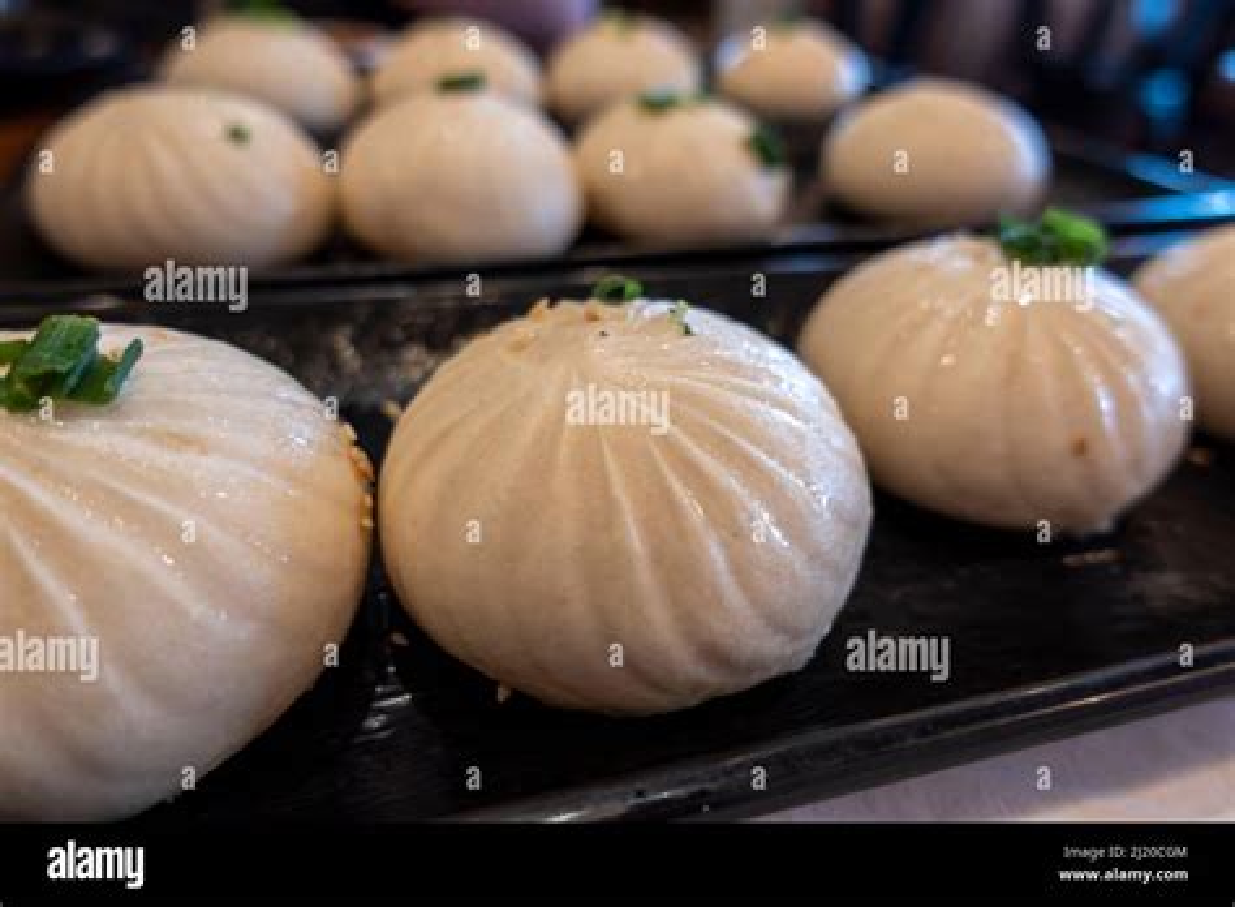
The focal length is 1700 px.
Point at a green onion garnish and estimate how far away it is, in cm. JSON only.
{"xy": [1053, 241], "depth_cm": 27.7}
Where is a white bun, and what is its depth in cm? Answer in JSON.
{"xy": [626, 512], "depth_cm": 22.2}
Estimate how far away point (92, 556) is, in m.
0.209
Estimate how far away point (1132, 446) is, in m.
0.265
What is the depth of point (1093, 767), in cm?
23.5
